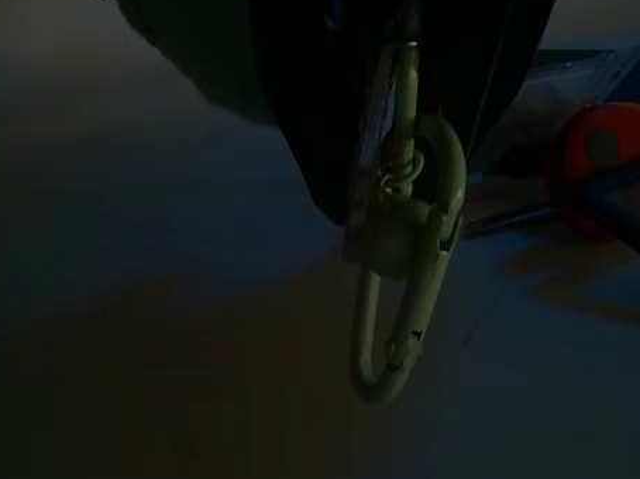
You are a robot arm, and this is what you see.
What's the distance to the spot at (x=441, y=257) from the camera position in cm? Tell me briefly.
The spot at (x=441, y=257) has a depth from the camera of 7.5cm.

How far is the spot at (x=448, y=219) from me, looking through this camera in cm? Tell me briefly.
Seen from the camera, the spot at (x=448, y=219) lies at a depth of 7.3cm.

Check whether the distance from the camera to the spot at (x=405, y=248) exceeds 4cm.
Yes

